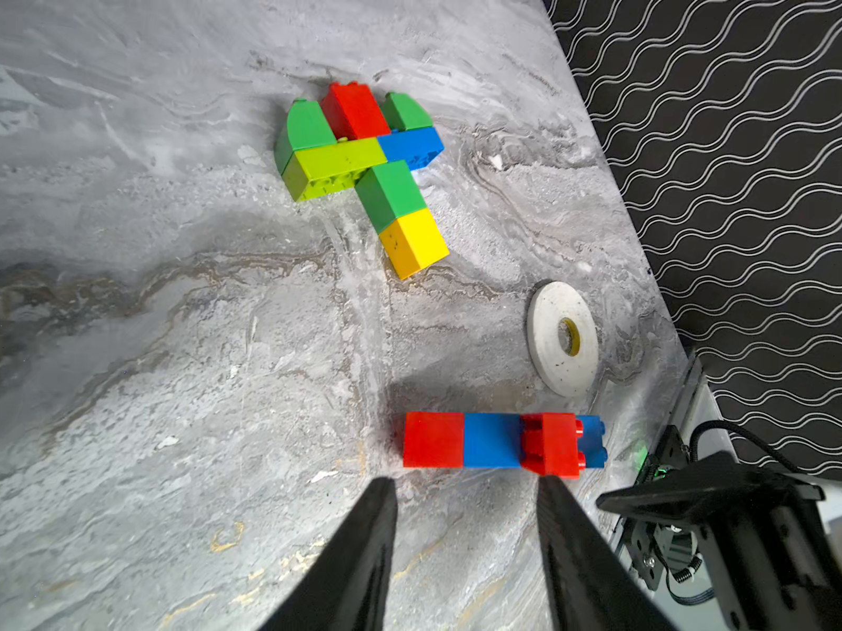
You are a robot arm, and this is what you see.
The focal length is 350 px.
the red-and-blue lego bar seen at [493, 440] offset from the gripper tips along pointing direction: 10.5 centimetres
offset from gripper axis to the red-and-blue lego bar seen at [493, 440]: right: 1.5 centimetres and down: 9.4 centimetres
